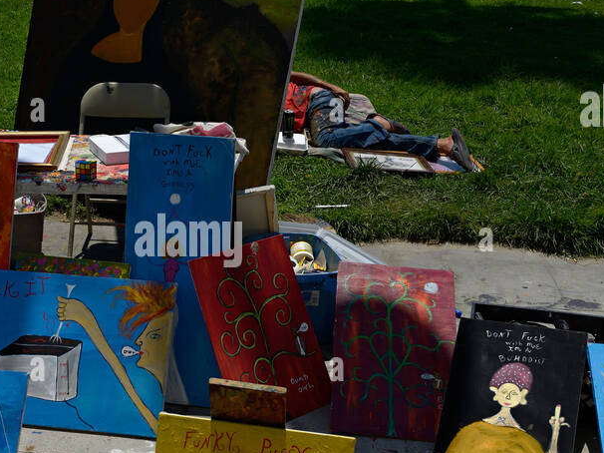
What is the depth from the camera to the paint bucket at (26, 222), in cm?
610.9
